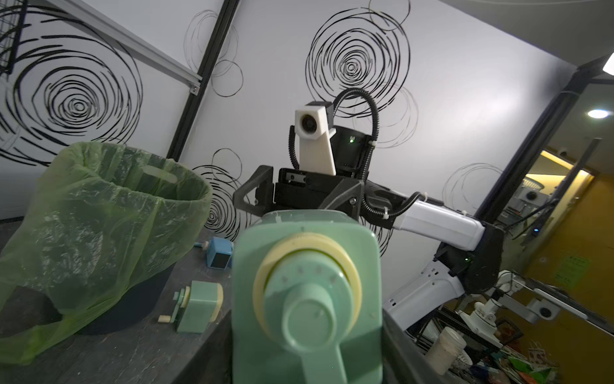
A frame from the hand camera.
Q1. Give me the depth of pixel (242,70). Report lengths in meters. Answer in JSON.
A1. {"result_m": 0.762}

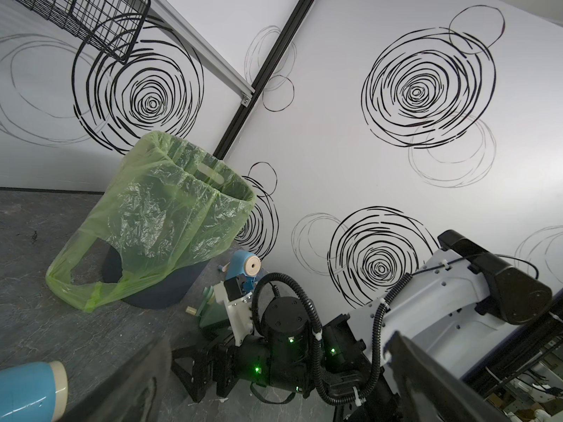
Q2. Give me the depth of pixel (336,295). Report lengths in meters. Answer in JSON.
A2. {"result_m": 0.762}

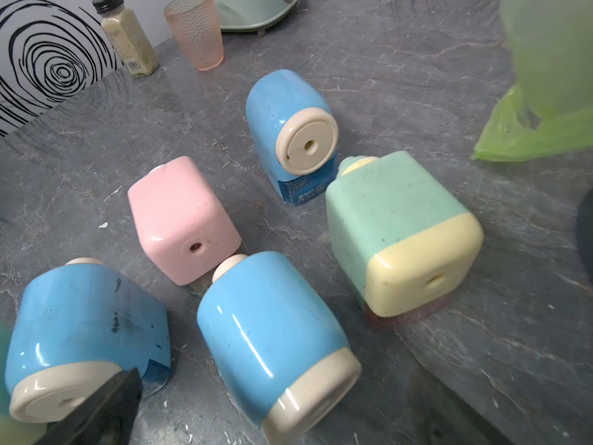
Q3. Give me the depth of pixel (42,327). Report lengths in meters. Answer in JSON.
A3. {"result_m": 0.131}

